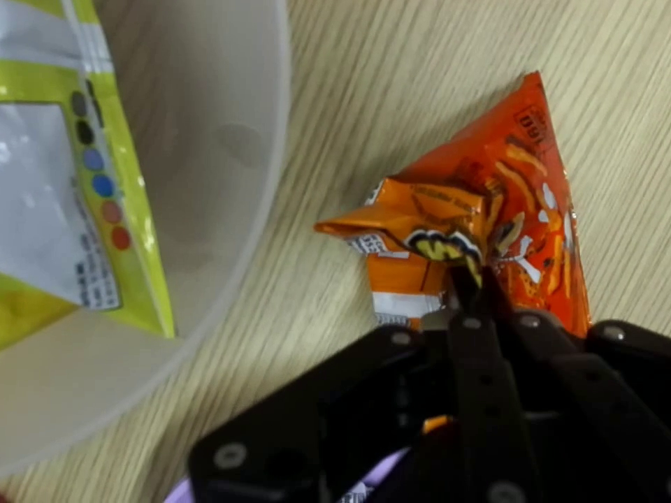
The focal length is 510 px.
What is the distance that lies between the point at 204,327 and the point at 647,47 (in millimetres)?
203

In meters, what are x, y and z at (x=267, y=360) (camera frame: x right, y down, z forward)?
(-0.029, 0.046, 0.220)

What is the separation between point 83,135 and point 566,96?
175 mm

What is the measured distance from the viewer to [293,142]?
0.648 feet

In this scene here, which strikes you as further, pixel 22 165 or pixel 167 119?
pixel 167 119

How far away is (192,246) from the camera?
0.14 meters

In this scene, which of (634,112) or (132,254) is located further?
(634,112)

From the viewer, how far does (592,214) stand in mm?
216

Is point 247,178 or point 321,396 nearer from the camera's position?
point 321,396

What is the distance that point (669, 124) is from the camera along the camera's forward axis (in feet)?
0.68

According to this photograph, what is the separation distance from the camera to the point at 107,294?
0.410 ft

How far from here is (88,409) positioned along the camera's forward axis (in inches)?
4.96

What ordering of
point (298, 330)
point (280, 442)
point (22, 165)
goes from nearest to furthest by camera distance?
point (280, 442), point (22, 165), point (298, 330)

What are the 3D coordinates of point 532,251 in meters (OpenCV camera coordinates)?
(0.066, 0.000, 0.166)

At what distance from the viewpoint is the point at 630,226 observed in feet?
0.72

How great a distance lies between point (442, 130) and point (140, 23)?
0.12 metres

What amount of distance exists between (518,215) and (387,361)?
0.08 m

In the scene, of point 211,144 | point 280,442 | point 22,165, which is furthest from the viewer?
point 211,144

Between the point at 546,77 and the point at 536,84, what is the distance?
1.7 cm

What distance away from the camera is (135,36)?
0.601 ft

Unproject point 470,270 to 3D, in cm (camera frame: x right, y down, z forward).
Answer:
(4.2, 0.6, 15.7)

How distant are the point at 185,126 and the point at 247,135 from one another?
7.2 centimetres

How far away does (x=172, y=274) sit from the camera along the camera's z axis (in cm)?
13.9
